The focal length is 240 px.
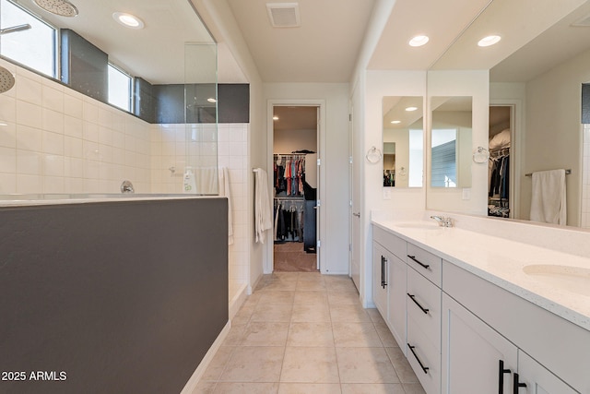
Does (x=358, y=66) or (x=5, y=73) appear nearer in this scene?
(x=5, y=73)

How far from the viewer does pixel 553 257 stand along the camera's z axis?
0.96 m

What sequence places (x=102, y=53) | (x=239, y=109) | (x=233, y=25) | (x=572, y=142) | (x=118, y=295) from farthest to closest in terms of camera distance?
(x=239, y=109) > (x=233, y=25) > (x=102, y=53) > (x=572, y=142) > (x=118, y=295)

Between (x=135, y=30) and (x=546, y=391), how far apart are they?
2.56 meters

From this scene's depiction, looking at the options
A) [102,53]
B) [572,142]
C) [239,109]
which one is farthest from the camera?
[239,109]

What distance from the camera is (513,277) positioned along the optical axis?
723 mm

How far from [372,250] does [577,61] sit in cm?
176

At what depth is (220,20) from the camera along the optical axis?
1.79 m

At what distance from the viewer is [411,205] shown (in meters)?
2.37

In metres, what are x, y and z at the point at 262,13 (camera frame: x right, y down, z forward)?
(-0.28, -1.55, 2.04)

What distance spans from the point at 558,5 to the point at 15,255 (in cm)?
209

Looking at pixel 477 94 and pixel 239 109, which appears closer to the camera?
pixel 477 94

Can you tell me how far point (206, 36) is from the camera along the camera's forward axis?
1835 millimetres

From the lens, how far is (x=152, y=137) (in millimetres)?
1814

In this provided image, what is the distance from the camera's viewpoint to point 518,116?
1292 millimetres

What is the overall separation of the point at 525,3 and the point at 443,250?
1309 millimetres

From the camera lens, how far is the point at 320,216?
337 cm

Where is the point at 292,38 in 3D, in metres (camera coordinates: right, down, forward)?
(-0.02, -1.55, 2.37)

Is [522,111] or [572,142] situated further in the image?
[522,111]

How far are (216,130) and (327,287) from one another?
2.15m

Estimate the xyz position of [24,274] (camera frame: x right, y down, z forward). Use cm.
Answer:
(-64, 18, 57)

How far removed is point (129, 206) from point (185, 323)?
0.77 m

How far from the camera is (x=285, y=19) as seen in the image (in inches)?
82.8
